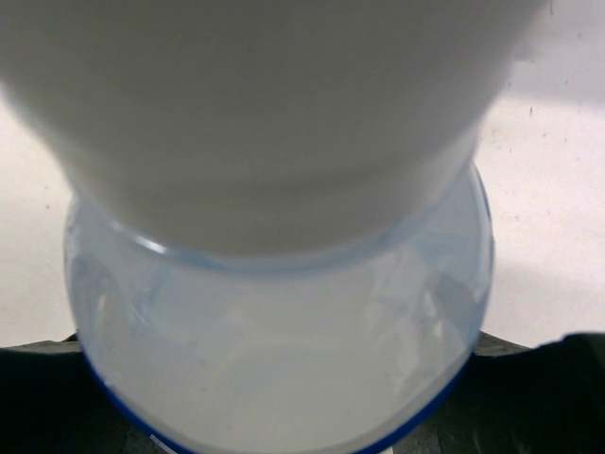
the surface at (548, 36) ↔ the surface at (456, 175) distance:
22.2 centimetres.
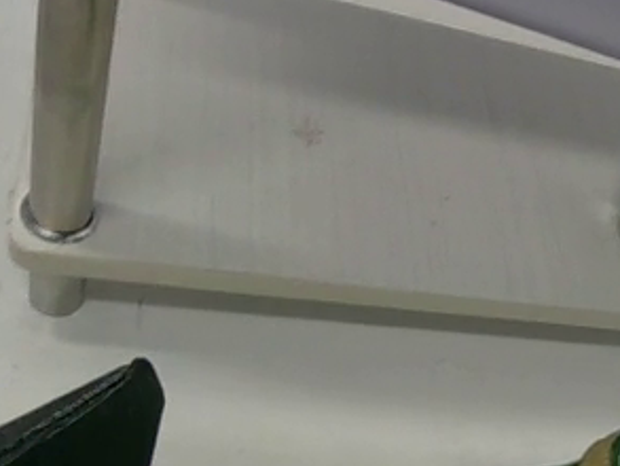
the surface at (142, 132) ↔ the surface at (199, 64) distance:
5.8 centimetres.
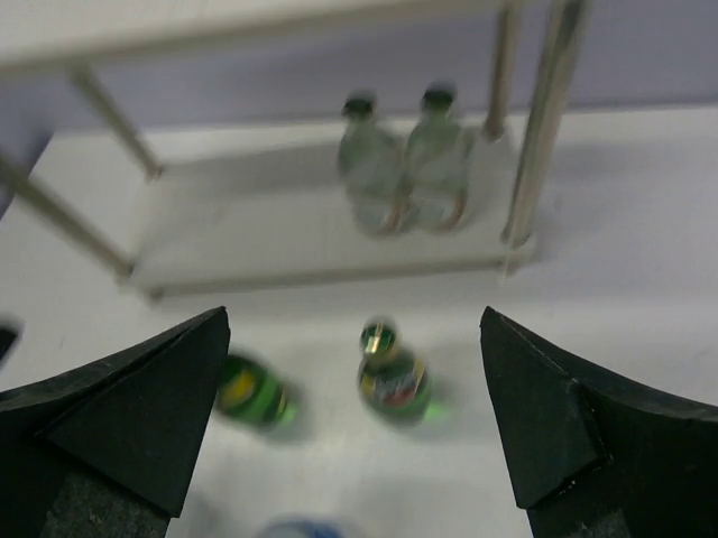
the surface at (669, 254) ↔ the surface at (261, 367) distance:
47.4 centimetres.
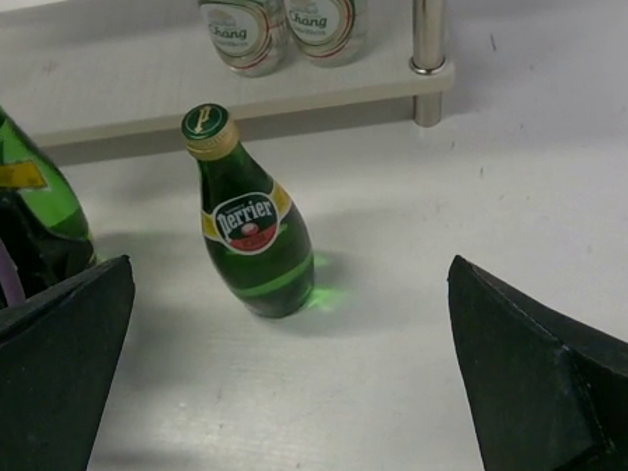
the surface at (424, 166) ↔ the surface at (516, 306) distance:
37.2 centimetres.
